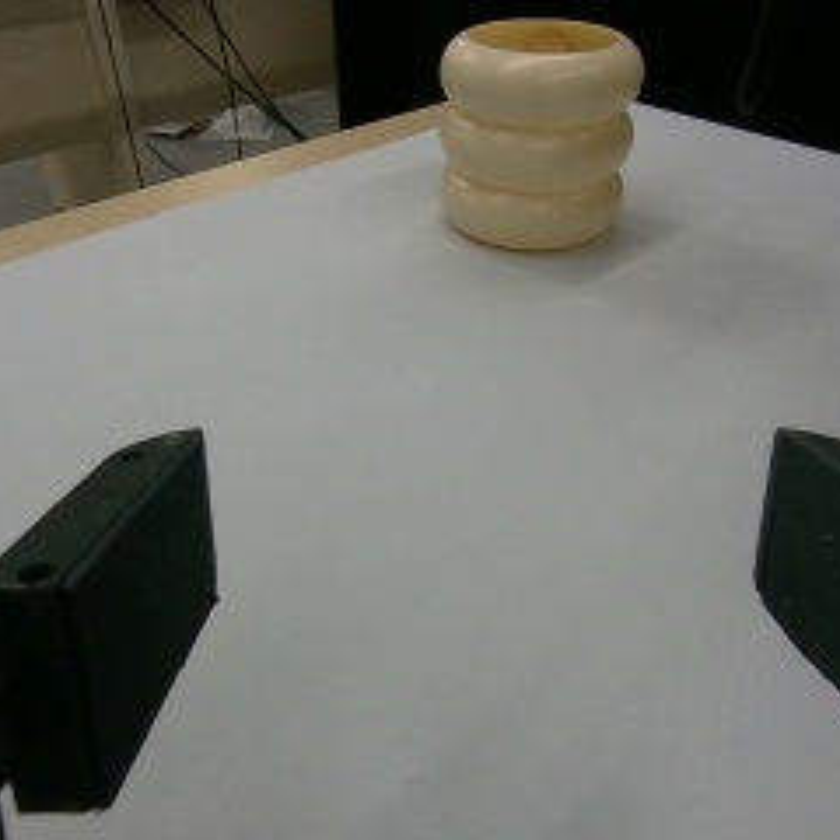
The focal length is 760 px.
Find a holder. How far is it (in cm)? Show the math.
Pixel: (540, 134)
Edges: (439, 130), (631, 139)
Size in pixels = √((631 − 439)² + (139 − 130)²) = 192 px
True size ≈ 9.9 cm
Distance = focal length × true size ÷ size in pixels = 760 × 9.9 ÷ 192 = 39.2 cm
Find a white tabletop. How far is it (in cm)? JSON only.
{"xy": [421, 456], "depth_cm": 28.4}
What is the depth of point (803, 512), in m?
0.093
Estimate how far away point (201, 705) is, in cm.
20.4
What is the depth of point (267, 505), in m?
0.264
